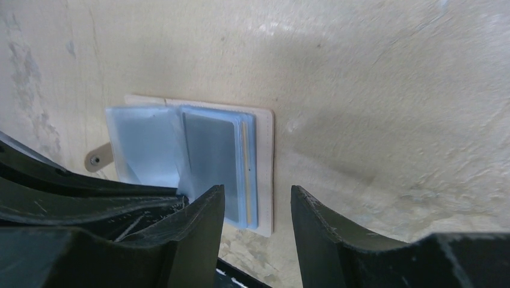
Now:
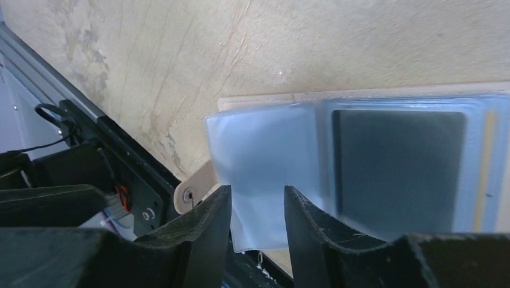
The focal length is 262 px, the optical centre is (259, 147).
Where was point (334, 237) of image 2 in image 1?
on the gripper
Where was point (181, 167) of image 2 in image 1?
hidden
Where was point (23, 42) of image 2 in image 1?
[10, 138]
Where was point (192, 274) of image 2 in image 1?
on the gripper
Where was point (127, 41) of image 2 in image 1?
[62, 111]
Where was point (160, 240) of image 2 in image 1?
on the gripper
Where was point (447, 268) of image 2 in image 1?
on the gripper
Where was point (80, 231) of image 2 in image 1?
on the gripper
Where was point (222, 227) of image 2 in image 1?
on the gripper
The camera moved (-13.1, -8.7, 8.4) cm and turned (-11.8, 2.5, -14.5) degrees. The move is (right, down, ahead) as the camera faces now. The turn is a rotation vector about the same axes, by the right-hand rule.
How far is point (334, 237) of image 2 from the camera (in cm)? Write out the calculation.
In image 1: it moves with the camera, so can't triangulate
Depth by eye: about 7.5 cm
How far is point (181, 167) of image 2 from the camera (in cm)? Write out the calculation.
In image 1: hidden, so can't triangulate
Depth by eye: about 23.8 cm
